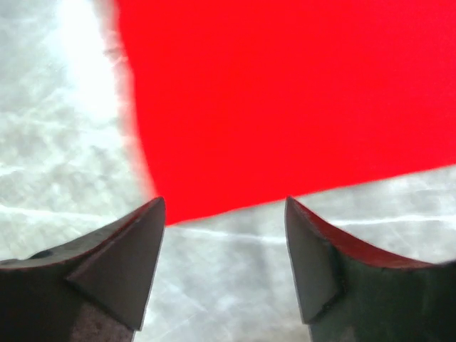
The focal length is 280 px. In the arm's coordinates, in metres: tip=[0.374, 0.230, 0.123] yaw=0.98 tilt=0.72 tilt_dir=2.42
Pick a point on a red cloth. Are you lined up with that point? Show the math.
Red cloth: at (269, 100)
Going straight down, the gripper lands at: (215, 171)
Gap right in the picture ≈ 0.048 m
Gap up in the picture ≈ 0.062 m
Picture right, in the arm's axes = (cos(yaw), sin(yaw)) = (cos(0.98), sin(0.98)) = (0.557, 0.830)
Picture up, in the arm's axes = (-sin(yaw), cos(yaw)) = (-0.830, 0.557)
Move = gap right × picture right + gap up × picture up = 0.048 × (0.557, 0.830) + 0.062 × (-0.830, 0.557) = (-0.025, 0.074) m
Goal = tip + move = (0.374, 0.230) + (-0.025, 0.074) = (0.349, 0.304) m
Length of the move = √((-0.025)² + 0.074²) = 0.078 m
Lined up (within 0.02 m)? 0.078 ≥ 0.02, so no
